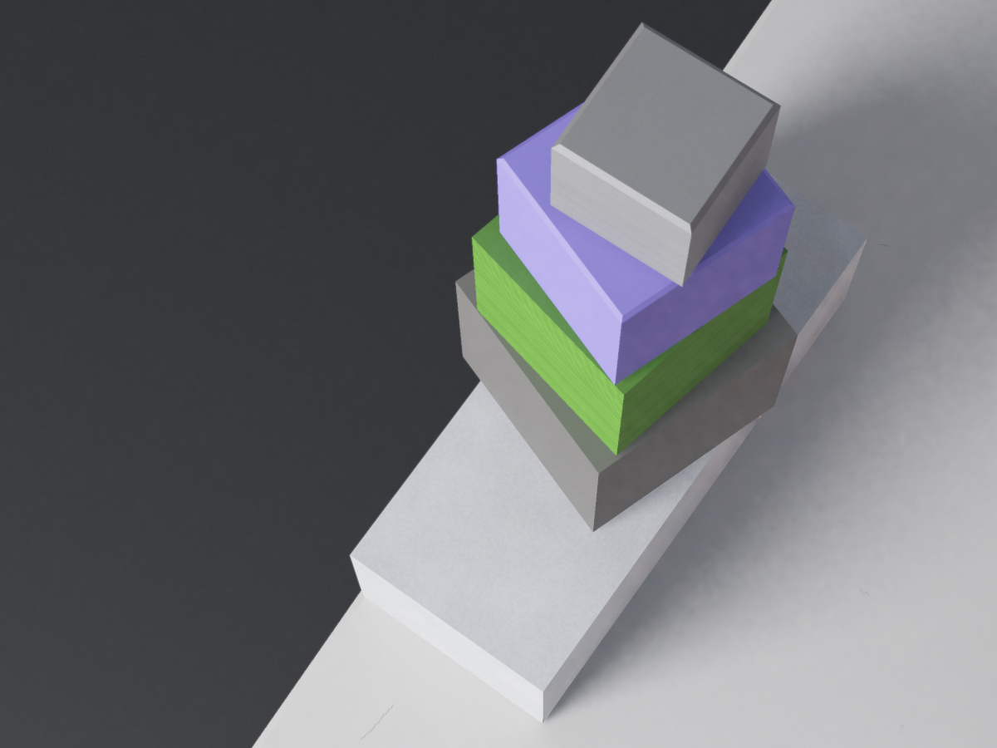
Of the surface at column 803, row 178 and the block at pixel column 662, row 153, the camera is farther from the surface at column 803, row 178.
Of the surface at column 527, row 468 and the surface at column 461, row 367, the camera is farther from the surface at column 461, row 367.
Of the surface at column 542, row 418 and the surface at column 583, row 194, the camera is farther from the surface at column 542, row 418.
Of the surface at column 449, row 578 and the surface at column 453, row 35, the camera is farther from the surface at column 453, row 35.
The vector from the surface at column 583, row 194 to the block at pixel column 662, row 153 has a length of 1.7 cm.
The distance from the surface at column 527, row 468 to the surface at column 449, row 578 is 3.0 cm.
